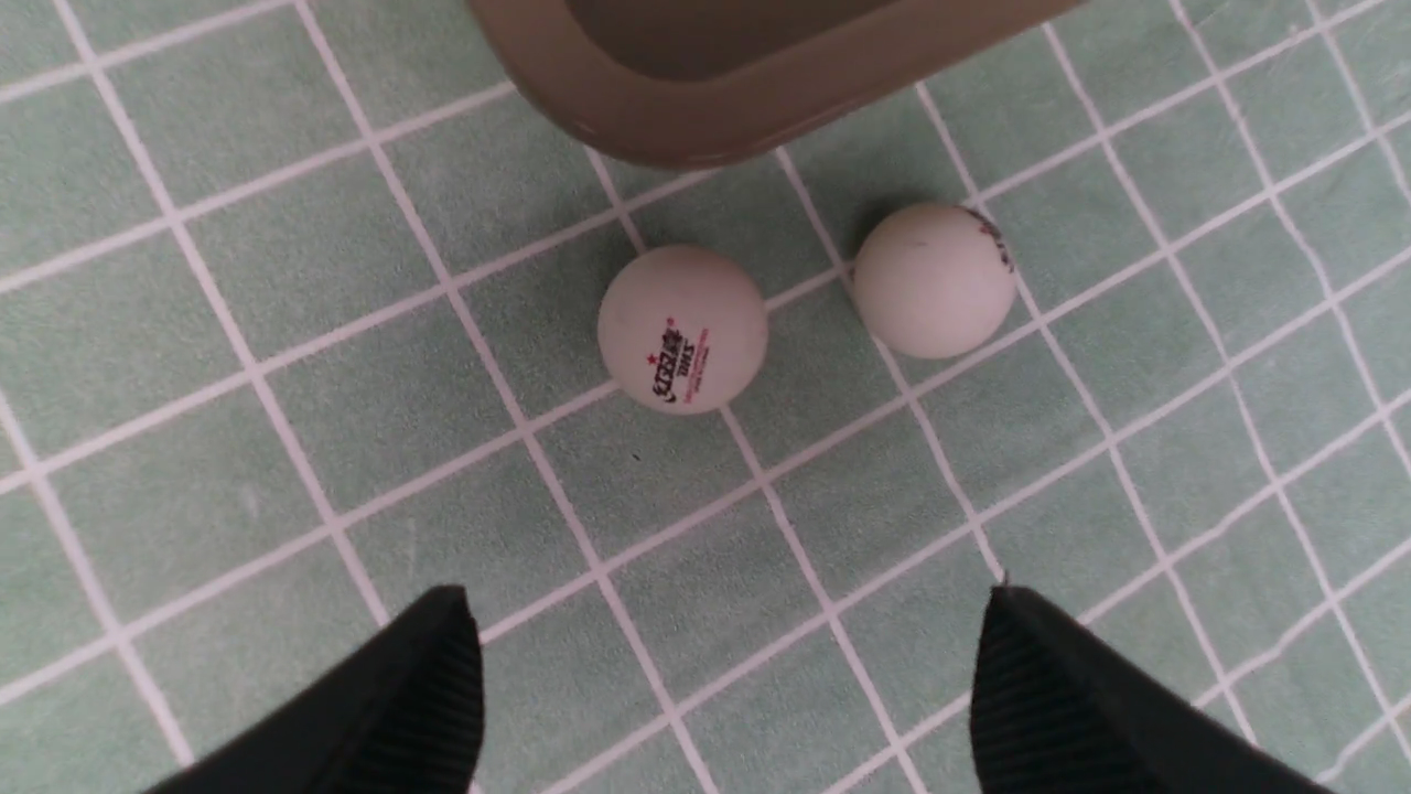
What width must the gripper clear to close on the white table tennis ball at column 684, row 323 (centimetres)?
3.9
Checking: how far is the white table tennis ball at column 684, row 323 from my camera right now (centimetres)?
21.5
